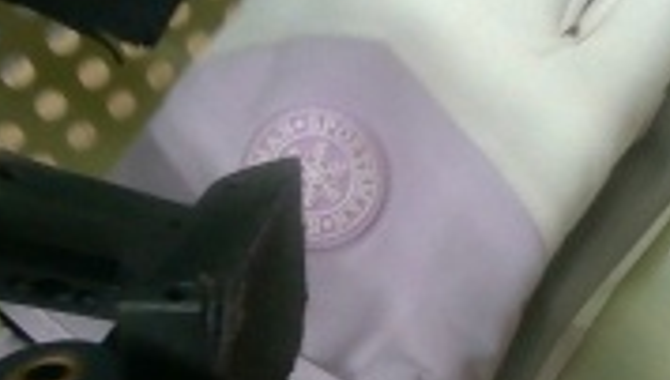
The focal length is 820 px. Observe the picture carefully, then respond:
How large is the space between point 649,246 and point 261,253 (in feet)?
0.504

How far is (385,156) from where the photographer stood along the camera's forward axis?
169 mm

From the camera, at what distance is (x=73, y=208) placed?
0.107 metres

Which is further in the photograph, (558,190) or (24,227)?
(558,190)

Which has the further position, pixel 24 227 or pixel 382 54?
pixel 382 54

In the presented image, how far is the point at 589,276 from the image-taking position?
191mm

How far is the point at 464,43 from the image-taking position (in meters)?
0.174

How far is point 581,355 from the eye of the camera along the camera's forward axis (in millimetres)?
199

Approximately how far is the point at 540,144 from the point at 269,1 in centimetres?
7.4

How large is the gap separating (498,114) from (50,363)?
0.376 feet

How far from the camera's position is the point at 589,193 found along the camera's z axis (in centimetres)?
16.0

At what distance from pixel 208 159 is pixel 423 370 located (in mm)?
66

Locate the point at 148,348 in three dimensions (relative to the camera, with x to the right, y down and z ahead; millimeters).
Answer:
(-15, 13, 71)

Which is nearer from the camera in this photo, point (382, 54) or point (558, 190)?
point (558, 190)

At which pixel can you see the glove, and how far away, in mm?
(430, 133), 169 mm

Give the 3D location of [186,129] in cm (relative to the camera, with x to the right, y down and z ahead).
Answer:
(-3.2, -1.3, 18.5)

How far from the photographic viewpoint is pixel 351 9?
0.606 ft

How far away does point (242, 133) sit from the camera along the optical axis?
178 mm
